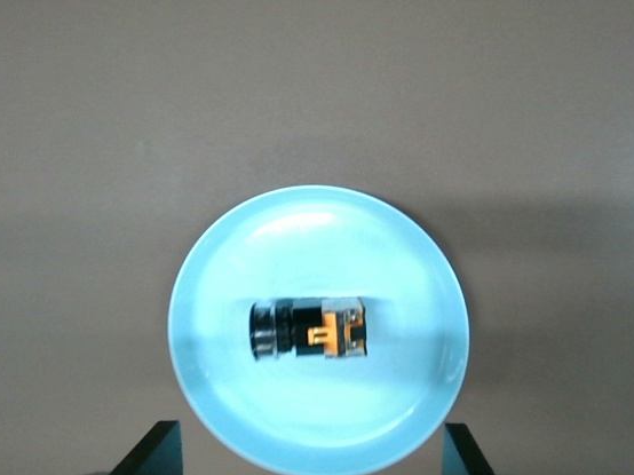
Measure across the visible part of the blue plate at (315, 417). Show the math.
Actual size ≈ 18.4 cm
Edge pixels: (168, 332), (467, 332)
Apparent size = 467 − 168 = 299 px
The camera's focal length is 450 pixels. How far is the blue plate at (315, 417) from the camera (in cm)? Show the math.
Depth = focal length × actual size ÷ apparent size = 450 × 18.4 ÷ 299 = 27.7 cm
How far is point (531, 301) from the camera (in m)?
0.272
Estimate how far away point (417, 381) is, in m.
0.280
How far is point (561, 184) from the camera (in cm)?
26.0
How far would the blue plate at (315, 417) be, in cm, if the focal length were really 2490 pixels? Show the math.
Depth = focal length × actual size ÷ apparent size = 2490 × 18.4 ÷ 299 = 153.2 cm
